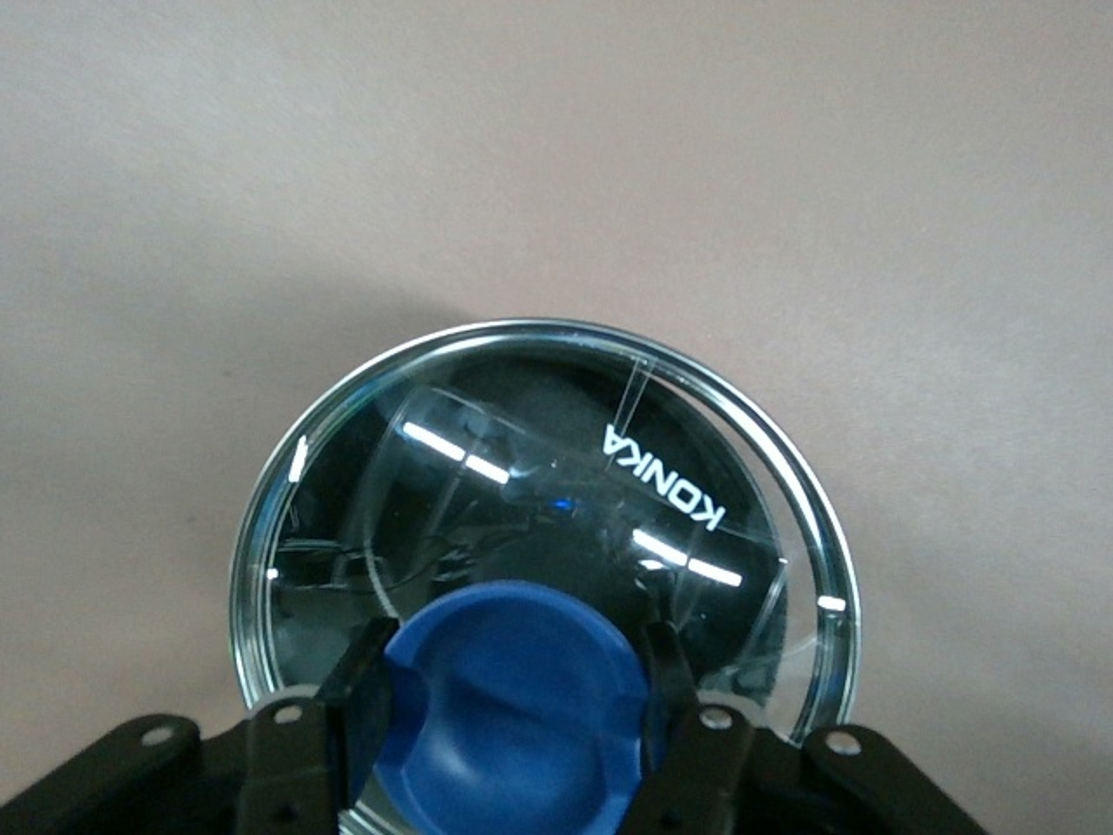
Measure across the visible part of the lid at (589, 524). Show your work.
Real size ≈ 16.4 cm
Edges: (251, 501), (845, 543)
Size in the image = √((845 - 251)² + (543 - 501)²) = 595 px
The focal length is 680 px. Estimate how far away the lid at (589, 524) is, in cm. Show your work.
Depth = focal length · real size / size in the image = 680 · 16.4 / 595 = 18.7 cm
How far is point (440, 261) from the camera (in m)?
0.283
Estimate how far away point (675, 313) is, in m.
0.282
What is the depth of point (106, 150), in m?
0.284
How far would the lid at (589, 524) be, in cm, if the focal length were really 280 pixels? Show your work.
Depth = focal length · real size / size in the image = 280 · 16.4 / 595 = 7.7 cm
